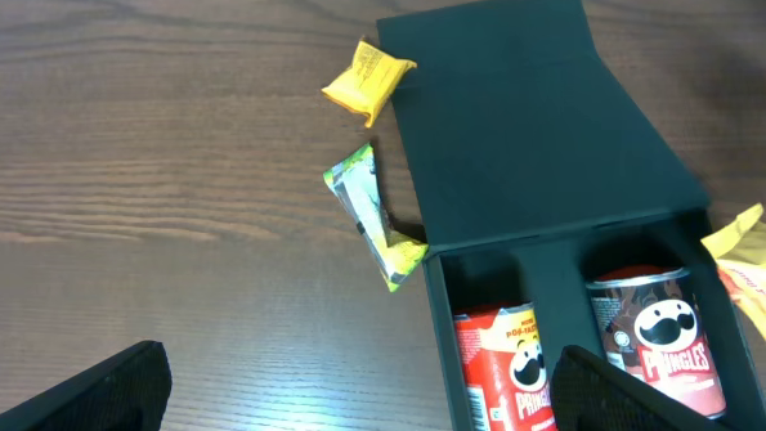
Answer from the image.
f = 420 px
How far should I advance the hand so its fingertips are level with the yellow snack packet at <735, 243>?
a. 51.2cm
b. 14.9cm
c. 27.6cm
b.
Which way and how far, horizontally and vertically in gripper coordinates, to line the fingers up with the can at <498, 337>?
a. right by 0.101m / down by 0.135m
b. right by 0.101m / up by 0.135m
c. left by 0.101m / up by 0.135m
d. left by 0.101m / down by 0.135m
a.
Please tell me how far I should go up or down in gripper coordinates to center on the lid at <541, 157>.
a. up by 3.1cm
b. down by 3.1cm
b.
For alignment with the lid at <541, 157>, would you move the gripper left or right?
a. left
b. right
b.
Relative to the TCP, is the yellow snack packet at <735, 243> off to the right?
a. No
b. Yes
b.
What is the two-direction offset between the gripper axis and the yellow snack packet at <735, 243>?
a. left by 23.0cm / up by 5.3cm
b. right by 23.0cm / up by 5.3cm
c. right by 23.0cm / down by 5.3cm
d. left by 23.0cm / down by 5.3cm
c.
